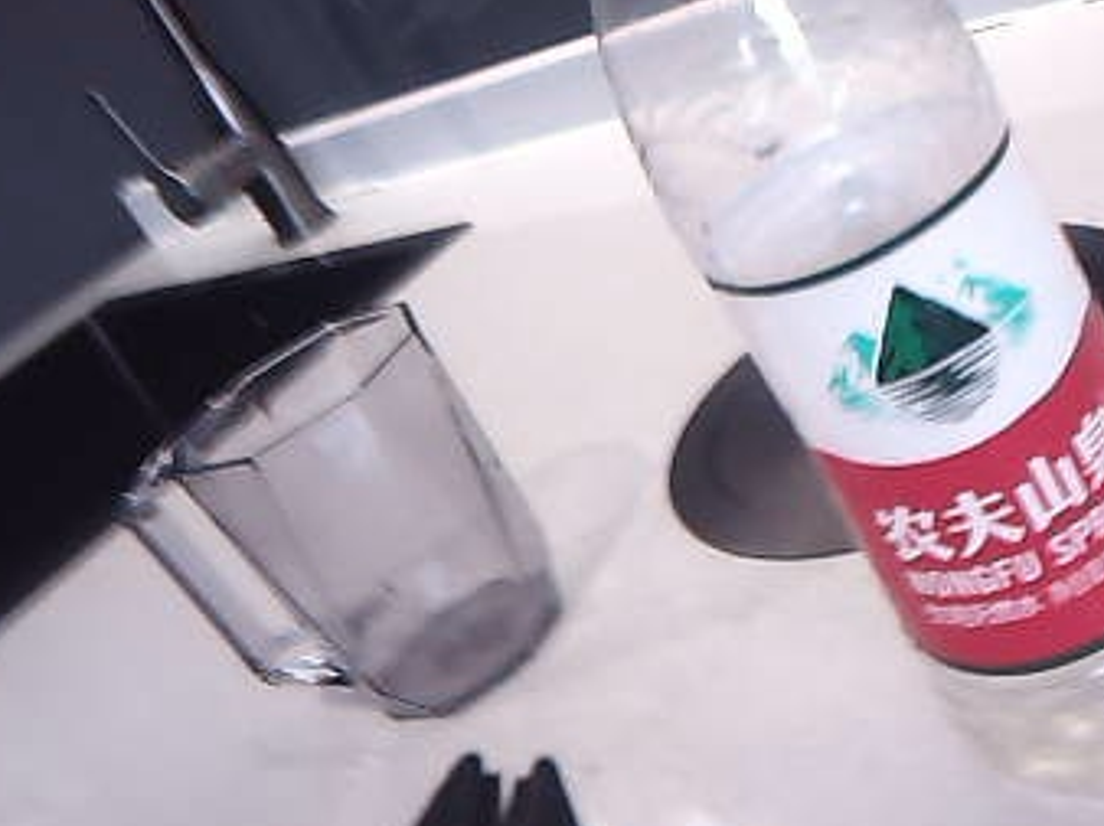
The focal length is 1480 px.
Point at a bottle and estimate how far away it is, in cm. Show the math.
Location: (818, 132)
Endpoints: (722, 297), (1017, 156)
Span in the image = √((1017 - 722)² + (297 - 156)²) = 327 px
True span ≈ 5.7 cm
Distance from the camera = focal length · true span / span in the image = 1480 · 5.7 / 327 = 25.8 cm
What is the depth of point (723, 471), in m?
0.479
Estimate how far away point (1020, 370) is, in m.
0.259
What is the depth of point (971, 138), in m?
0.250
